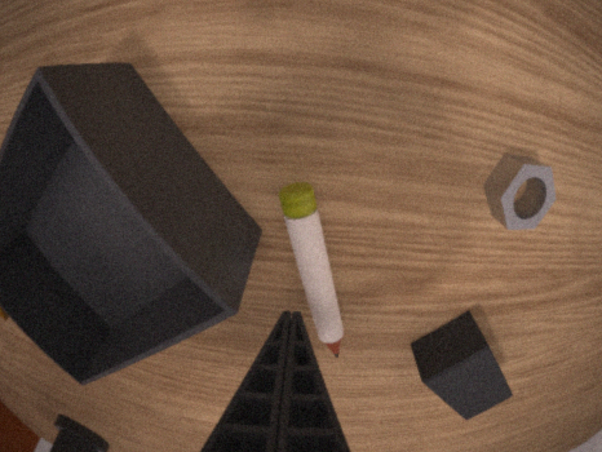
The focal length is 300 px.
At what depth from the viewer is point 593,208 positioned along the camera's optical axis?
0.10 m

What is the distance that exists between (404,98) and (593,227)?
13.2 cm

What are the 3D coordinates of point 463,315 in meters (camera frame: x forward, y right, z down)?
(0.127, 0.079, 0.045)

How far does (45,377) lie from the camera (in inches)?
8.23

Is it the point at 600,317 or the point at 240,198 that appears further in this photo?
the point at 600,317

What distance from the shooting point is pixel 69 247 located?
0.12m

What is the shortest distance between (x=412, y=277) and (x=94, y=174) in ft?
0.45

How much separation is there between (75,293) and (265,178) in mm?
130

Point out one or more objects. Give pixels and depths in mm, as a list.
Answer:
- block [461, 367]: 111 mm
- marker [313, 261]: 102 mm
- nut [531, 196]: 93 mm
- tray [91, 242]: 114 mm

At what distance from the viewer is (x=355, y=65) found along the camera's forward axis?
3.23 inches

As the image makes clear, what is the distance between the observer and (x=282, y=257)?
0.380 feet

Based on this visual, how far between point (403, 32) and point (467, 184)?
0.194ft

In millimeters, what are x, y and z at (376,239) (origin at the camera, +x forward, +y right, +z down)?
(111, 29, 5)

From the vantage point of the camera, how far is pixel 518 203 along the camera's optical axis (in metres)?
0.10

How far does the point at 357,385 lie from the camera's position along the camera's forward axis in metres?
0.16

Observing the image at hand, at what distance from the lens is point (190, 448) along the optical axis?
23.8cm

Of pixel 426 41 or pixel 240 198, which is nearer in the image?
pixel 426 41

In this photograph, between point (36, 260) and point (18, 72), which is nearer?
point (18, 72)
